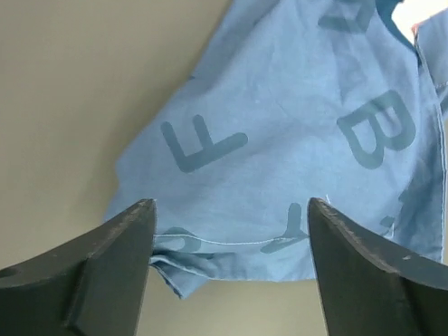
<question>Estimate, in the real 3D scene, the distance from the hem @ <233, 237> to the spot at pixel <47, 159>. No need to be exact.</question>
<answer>167 mm.</answer>
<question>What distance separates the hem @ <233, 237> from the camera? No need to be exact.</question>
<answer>241 mm.</answer>
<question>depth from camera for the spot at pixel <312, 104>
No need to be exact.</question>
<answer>262 mm.</answer>
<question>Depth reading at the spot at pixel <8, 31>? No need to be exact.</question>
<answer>293 mm.</answer>
